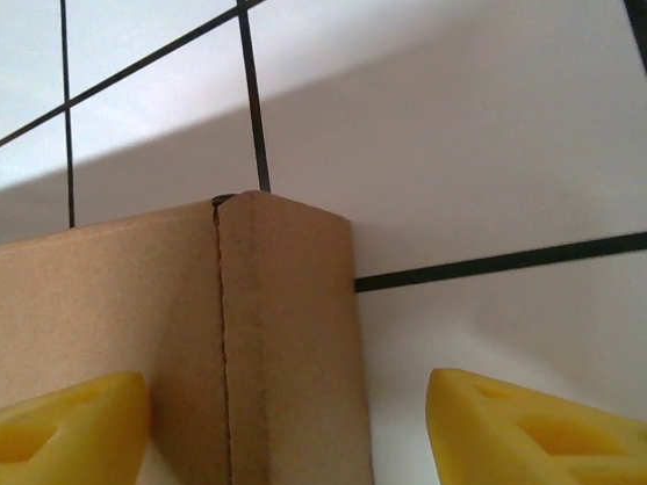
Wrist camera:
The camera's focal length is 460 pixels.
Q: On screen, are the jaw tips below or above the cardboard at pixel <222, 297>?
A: below
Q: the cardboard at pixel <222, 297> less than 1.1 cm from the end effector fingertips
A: nope
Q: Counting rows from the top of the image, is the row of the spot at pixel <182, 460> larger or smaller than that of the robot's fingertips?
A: larger
